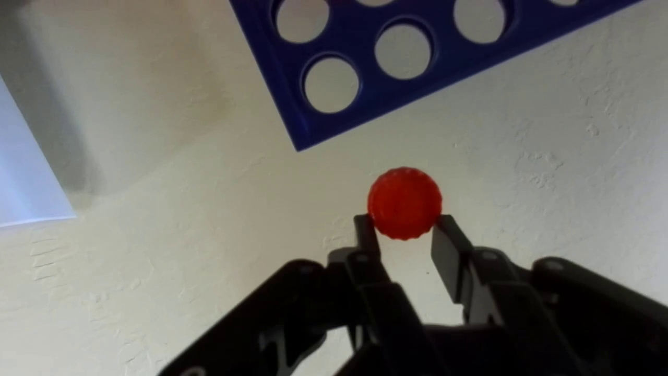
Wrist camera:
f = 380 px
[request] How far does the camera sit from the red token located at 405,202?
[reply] About 16.7cm.
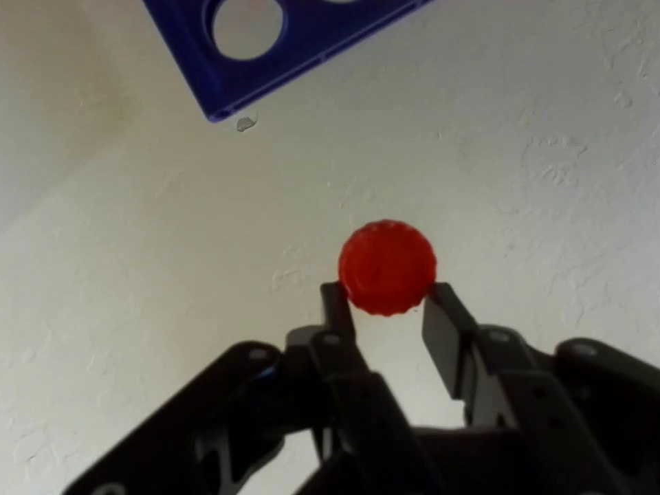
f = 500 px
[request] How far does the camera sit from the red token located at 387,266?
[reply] About 16.3cm.
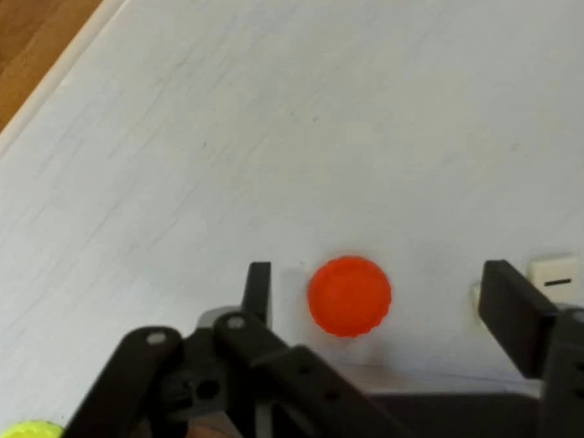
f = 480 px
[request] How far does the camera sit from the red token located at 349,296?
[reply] About 18.2cm.
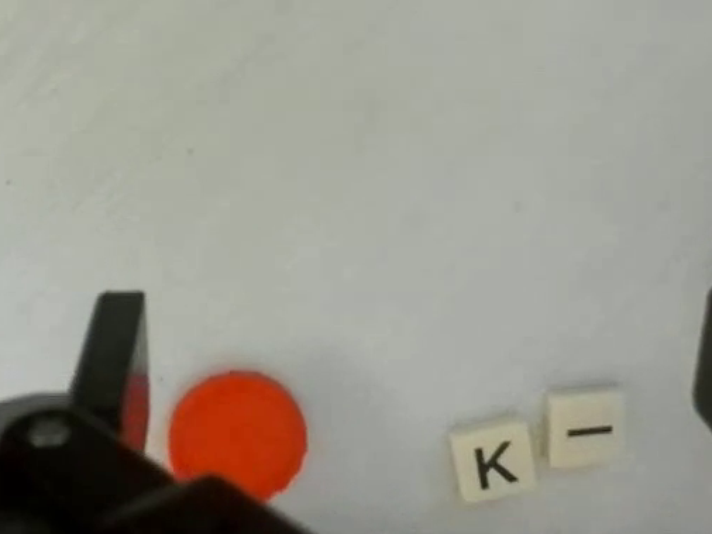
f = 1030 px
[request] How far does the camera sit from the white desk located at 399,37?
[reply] About 22.0cm.
